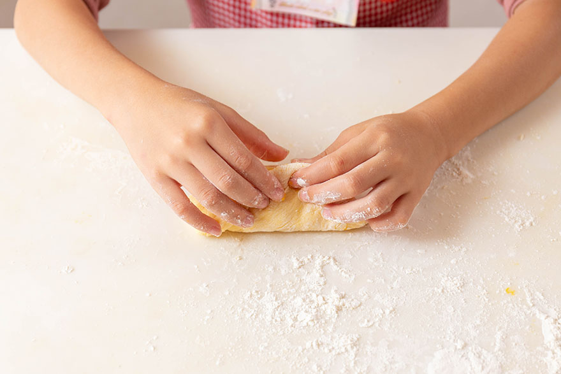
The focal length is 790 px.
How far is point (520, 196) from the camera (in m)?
0.69
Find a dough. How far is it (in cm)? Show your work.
Location: (285, 211)
Edge pixels: (193, 203), (365, 222)
Size in pixels = √((365 - 193)² + (222 - 203)²) = 173 px
Physical size ≈ 14.5 cm
Distance from the camera = focal length · physical size / size in pixels = 790 · 14.5 / 173 = 66.2 cm
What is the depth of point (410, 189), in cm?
65.8
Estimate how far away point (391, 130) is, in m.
0.66
